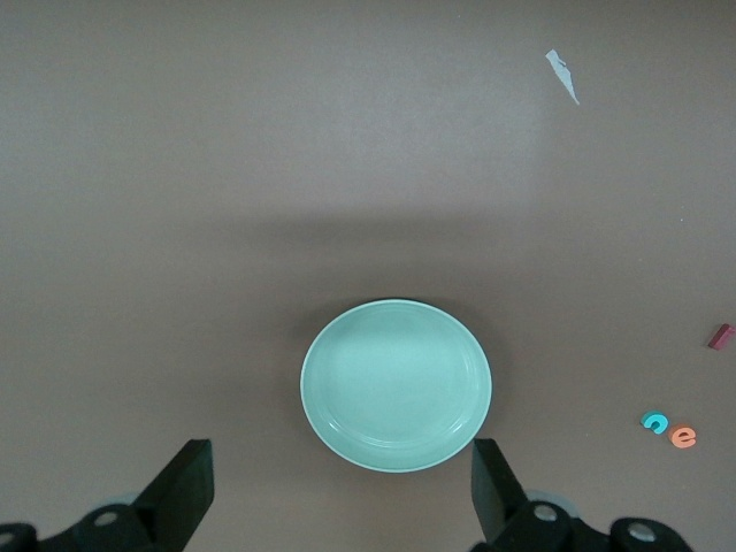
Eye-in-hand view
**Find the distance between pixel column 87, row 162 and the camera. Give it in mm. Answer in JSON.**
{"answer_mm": 437}

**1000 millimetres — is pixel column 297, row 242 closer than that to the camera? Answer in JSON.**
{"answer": true}

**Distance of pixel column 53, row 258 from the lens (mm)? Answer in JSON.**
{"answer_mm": 463}

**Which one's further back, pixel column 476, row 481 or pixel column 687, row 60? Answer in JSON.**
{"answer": "pixel column 687, row 60"}

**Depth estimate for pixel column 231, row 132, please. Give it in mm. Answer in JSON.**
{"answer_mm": 426}

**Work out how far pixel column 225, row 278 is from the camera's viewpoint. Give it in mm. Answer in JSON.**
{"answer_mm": 463}

